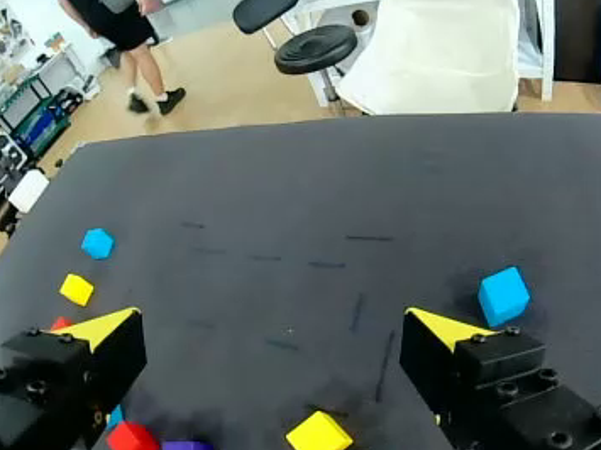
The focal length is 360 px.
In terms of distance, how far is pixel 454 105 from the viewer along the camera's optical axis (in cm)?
98.1

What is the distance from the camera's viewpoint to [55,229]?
1.813 feet

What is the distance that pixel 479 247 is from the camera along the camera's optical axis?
28.3cm

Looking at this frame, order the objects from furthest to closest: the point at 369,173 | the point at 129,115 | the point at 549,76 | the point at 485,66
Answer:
the point at 129,115 > the point at 549,76 > the point at 485,66 > the point at 369,173

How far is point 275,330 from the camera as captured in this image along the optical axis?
1.006ft

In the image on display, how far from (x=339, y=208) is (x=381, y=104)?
2.622 feet

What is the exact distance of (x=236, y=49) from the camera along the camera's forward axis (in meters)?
2.799

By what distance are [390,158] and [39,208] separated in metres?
0.718

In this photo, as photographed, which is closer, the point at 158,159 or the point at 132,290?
the point at 132,290

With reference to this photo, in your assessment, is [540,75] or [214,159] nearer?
[214,159]

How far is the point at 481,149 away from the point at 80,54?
5.177 meters

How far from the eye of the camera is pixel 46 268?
48.9 centimetres

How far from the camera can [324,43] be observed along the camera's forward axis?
1157 mm

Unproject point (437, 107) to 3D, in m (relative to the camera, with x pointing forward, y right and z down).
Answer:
(1.000, 0.425, -0.352)

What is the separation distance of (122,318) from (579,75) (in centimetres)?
190.7

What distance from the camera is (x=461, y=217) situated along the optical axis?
0.307 m

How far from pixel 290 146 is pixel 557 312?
1.180 feet

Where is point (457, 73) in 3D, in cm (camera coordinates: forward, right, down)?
(99.8, 51.4, -47.5)

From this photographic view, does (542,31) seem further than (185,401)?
Yes

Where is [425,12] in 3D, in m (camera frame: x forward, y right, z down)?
(0.996, 0.433, -0.702)

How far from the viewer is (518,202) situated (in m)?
0.291

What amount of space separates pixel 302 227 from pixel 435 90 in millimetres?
884

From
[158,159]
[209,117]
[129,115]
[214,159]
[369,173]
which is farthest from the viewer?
[129,115]
